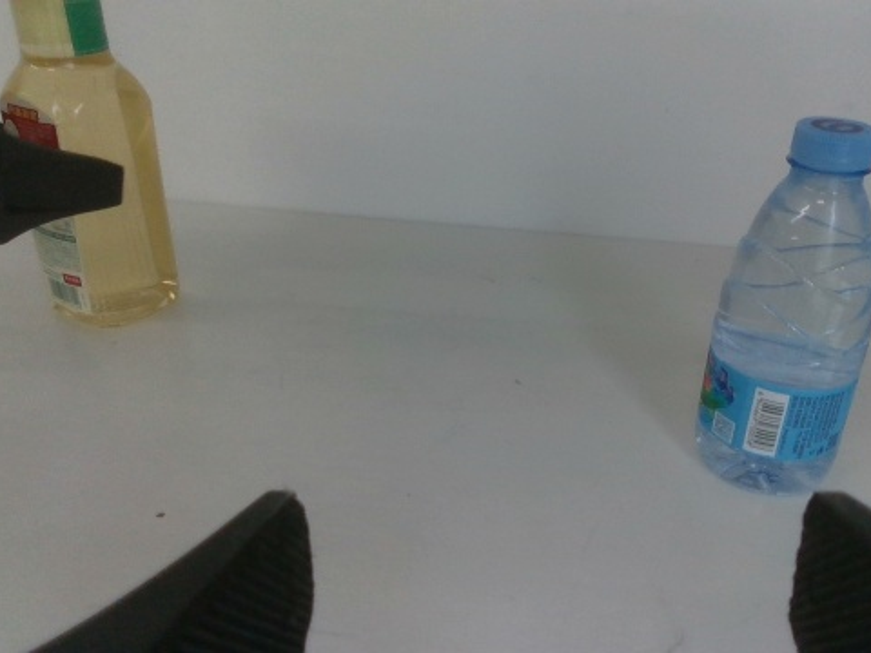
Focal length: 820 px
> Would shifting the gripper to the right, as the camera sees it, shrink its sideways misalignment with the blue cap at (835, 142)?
yes
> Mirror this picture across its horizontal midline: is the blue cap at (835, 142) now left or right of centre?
right
